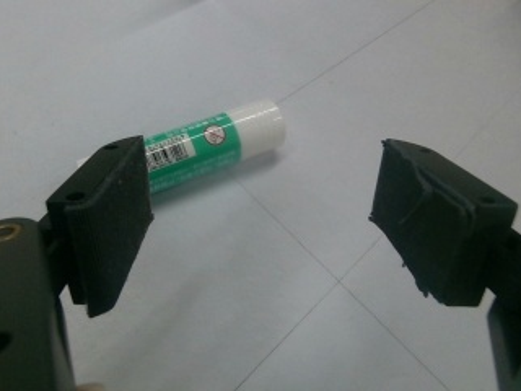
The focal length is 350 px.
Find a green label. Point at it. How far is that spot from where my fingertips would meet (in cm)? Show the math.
Where the fingertips would meet: pixel (254, 180), depth ≈ 10.8 cm
Green label: pixel (197, 149), depth ≈ 15.9 cm
Forward = object depth - fingertip depth = 15.9 - 10.8 = 5.1 cm
Right of the fingertips ≈ -2.3 cm
Down from the fingertips ≈ -1.6 cm
Distance = sqrt(forward^2 + right^2 + down^2) = sqrt(5.1^2 + (-2.3)^2 + (-1.6)^2) = 5.8 cm
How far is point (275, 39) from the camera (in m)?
0.23
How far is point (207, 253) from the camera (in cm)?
15.8
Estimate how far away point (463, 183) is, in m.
0.08
